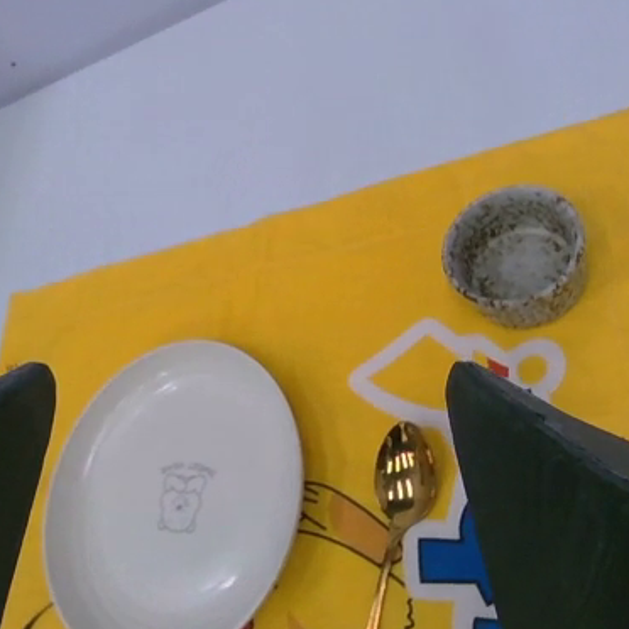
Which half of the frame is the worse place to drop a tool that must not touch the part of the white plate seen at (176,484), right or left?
left
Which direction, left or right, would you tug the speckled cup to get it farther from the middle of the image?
right
